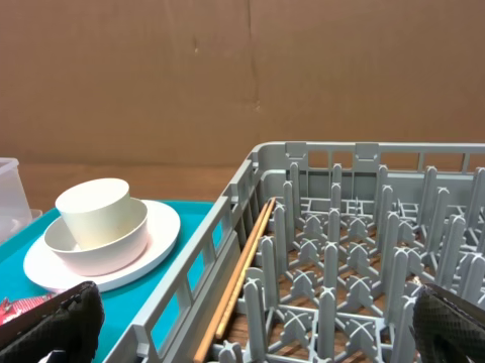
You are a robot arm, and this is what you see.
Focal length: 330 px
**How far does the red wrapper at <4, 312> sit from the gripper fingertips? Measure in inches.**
13.2 in.

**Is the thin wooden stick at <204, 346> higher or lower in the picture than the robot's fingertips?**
Lower.

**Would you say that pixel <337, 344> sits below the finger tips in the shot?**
Yes.

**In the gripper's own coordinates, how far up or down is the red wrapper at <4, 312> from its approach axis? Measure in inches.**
Down: 6.8 in.

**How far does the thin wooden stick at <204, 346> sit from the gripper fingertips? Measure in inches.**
7.7 in.

